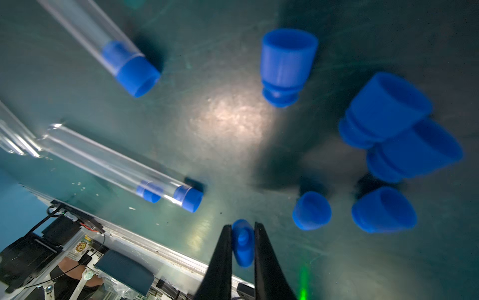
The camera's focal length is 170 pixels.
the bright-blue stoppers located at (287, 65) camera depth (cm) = 4.8
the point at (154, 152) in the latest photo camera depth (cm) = 13.2
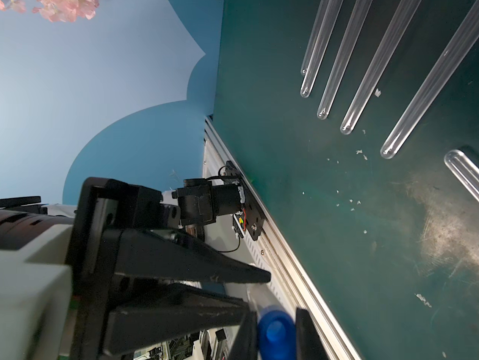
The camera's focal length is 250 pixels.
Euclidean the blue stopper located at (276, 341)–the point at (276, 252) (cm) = 38.7
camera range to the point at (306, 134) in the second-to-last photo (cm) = 7.5
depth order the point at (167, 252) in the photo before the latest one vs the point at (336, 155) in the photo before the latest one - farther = point at (167, 252) in the photo before the latest one
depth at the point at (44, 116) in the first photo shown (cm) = 16.3
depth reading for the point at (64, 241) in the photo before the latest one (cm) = 43.8
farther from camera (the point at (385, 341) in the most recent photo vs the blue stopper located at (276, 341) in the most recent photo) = point at (385, 341) in the most recent photo
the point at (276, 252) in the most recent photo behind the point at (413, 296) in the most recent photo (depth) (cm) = 23.2
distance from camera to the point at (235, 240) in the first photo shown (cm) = 8.2
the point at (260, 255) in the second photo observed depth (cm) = 51.0
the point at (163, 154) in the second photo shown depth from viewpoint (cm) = 80.0
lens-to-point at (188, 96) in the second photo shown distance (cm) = 71.6
